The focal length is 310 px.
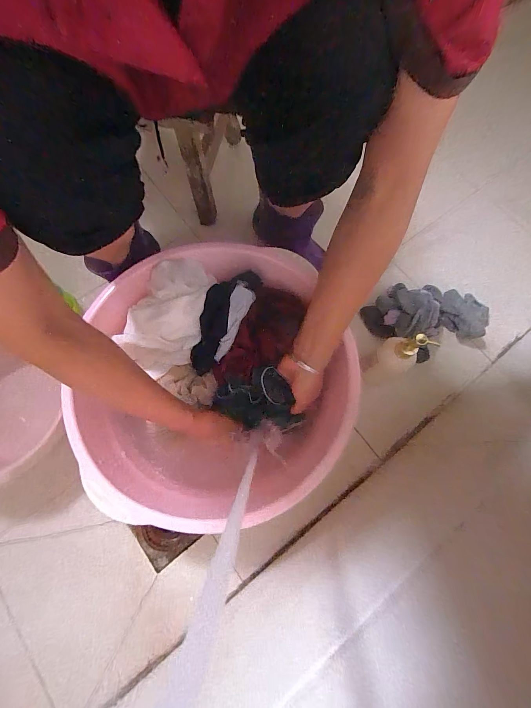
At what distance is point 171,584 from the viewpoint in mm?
484

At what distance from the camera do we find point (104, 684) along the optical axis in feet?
1.464

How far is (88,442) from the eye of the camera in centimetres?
39.6

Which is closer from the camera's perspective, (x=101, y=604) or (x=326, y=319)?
(x=326, y=319)

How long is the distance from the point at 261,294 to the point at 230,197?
429 mm

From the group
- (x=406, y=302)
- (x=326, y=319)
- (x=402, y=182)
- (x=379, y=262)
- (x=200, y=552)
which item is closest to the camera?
(x=402, y=182)

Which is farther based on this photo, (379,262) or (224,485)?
(224,485)

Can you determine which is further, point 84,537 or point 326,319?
point 84,537

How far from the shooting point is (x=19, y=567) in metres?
0.488

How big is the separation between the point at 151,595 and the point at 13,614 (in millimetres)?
207

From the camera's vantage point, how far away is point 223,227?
2.680 ft

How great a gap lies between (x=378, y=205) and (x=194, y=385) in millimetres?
358

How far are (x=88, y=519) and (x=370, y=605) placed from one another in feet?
1.523

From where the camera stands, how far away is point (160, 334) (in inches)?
16.75

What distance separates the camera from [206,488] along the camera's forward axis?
45.1 cm

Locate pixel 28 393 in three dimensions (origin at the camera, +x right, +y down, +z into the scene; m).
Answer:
(-0.441, 0.073, 0.573)

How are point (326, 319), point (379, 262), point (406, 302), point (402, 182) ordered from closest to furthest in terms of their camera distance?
point (402, 182)
point (379, 262)
point (326, 319)
point (406, 302)

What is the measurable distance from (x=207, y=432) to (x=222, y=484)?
81mm

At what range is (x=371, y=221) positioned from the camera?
32.1cm

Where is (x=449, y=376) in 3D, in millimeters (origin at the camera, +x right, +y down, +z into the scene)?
(357, 45, 599)

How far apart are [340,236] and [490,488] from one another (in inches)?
16.84

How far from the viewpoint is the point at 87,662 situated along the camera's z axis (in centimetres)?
45.4

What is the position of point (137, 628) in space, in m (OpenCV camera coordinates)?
(-0.195, 0.416, 0.467)
